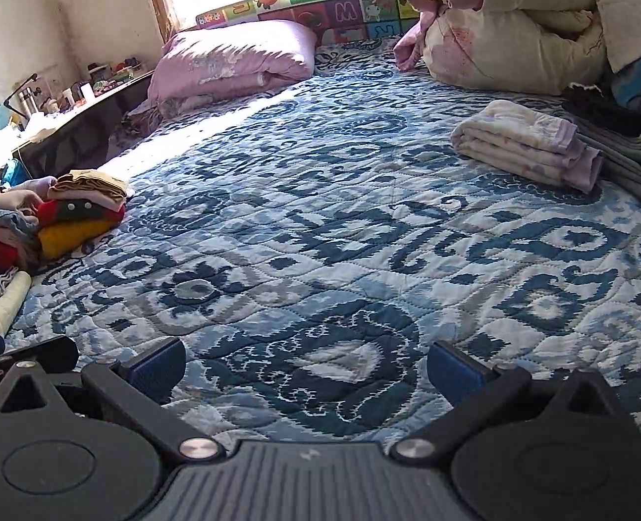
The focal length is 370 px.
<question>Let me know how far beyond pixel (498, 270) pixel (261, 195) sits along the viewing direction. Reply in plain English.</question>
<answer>Depth difference is 23.4 cm.</answer>
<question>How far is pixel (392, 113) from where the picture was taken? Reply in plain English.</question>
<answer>I'd say 81.4 cm.</answer>
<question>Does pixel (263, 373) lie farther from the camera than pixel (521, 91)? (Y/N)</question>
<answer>N.</answer>
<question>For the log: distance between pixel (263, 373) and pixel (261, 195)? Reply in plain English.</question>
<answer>~34.6 cm</answer>
